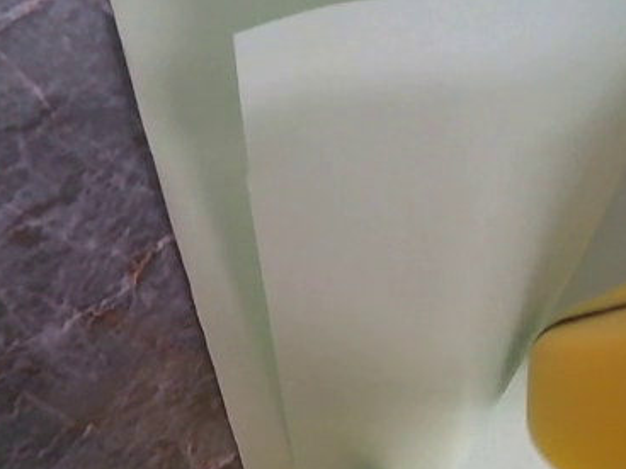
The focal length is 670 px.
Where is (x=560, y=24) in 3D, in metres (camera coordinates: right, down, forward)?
(0.036, -0.030, 0.096)

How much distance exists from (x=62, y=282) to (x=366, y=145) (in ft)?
0.131

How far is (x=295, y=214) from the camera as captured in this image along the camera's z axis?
0.279ft

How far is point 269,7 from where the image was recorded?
0.274 feet

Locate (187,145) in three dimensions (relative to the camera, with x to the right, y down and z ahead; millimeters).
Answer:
(-15, -10, 81)

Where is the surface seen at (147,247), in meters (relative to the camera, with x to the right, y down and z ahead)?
(-0.019, 0.002, 0.080)

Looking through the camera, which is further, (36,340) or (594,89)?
(594,89)

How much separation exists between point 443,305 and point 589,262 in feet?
0.098

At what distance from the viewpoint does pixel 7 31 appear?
0.073 meters

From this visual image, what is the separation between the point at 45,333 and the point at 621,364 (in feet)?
0.207

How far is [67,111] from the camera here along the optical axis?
76 millimetres

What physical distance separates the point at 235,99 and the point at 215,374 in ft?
0.111

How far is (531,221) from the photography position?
0.316 ft

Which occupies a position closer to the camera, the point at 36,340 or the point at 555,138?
the point at 36,340

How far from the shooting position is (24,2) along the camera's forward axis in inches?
2.90

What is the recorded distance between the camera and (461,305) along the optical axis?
0.304ft

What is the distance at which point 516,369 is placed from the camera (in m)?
0.097

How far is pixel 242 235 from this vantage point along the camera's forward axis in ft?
0.274

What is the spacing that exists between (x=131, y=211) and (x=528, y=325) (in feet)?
0.192
